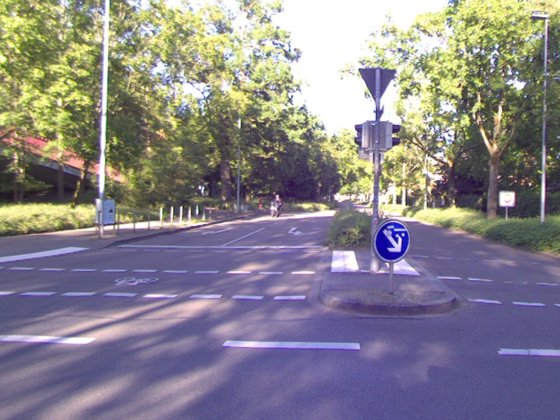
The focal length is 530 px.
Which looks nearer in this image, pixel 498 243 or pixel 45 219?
pixel 498 243

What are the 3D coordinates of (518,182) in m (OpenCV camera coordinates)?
(18.85, -2.05, 40.43)

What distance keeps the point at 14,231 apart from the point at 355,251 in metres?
10.9

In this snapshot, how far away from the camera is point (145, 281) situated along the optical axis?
982cm

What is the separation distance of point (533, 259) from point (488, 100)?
15.9 m

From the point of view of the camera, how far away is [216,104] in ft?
125

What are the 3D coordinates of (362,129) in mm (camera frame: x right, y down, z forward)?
(1759, -1639, 11225)

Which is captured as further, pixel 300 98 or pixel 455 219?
pixel 300 98

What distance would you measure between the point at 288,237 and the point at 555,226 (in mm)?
8831

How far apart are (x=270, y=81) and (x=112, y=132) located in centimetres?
3097

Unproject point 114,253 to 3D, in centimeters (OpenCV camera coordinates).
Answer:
(-416, 105, 1415)

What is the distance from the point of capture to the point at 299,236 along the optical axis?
1848 cm

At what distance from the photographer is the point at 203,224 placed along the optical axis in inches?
1010

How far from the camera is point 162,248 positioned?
15127 millimetres

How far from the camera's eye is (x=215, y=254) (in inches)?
542

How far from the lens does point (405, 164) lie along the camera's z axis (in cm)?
6656

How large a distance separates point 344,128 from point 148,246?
63325mm

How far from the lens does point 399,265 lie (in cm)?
1150

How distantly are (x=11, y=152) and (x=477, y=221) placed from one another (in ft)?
70.3

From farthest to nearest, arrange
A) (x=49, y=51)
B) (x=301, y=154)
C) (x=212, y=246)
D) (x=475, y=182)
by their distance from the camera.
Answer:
(x=301, y=154) > (x=475, y=182) > (x=49, y=51) > (x=212, y=246)

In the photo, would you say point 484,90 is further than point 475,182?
No

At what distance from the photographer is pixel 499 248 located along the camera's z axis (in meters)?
17.0

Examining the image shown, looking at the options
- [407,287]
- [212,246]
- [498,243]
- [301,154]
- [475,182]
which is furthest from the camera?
[301,154]
